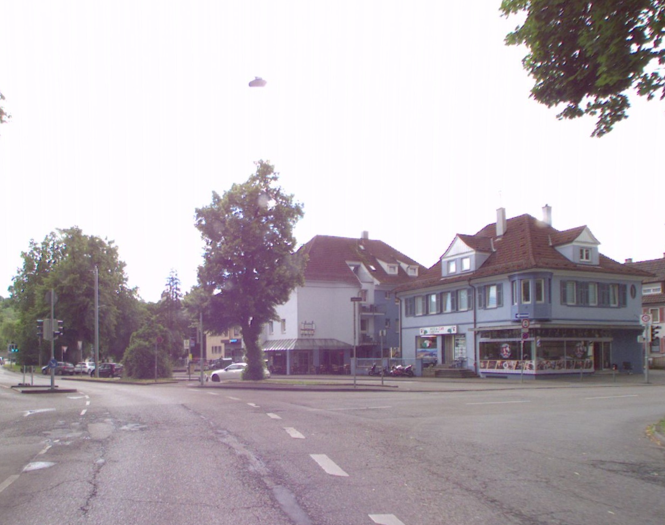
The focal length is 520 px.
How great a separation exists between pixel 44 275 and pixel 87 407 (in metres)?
65.1

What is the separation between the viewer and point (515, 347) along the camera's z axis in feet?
138

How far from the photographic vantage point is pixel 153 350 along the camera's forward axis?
33.7m

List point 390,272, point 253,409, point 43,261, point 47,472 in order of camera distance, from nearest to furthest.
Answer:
point 47,472
point 253,409
point 390,272
point 43,261

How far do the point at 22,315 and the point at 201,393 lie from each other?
64.8 metres

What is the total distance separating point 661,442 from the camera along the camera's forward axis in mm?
10254

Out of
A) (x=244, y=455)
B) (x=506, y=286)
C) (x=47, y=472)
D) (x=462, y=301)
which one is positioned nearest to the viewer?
(x=47, y=472)

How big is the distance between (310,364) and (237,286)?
1016 inches

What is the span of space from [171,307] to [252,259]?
46.9 metres

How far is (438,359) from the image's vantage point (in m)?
42.8

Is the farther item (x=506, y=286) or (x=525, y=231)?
(x=525, y=231)

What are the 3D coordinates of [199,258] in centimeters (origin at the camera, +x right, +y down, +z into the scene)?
(-713, -26, 2692)

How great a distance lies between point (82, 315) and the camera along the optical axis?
59.1 m

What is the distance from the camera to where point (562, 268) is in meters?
37.2

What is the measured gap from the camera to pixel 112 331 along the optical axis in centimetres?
6480

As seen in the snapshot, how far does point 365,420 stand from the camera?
39.8ft

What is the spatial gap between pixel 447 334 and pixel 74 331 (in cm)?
4494

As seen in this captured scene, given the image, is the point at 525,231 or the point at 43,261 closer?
the point at 525,231

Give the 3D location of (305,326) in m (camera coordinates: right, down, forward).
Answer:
(-2.80, 5.86, 47.85)

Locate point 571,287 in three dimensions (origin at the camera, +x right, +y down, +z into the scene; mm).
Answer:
(15568, 1988, 38642)

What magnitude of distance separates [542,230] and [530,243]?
288 cm

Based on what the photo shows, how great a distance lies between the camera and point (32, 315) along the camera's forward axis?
59.4 meters

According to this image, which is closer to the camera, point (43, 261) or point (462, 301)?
point (462, 301)
